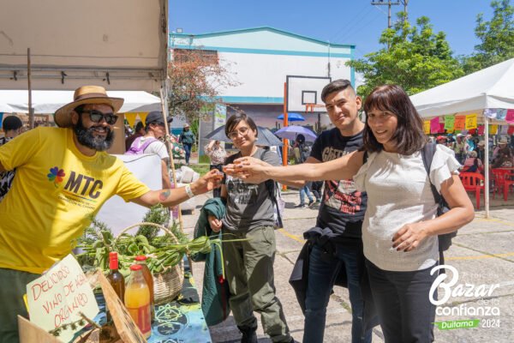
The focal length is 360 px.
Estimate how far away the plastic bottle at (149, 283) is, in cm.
161.9
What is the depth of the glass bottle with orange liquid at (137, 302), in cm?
146.8
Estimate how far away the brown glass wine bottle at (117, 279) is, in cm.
154.9
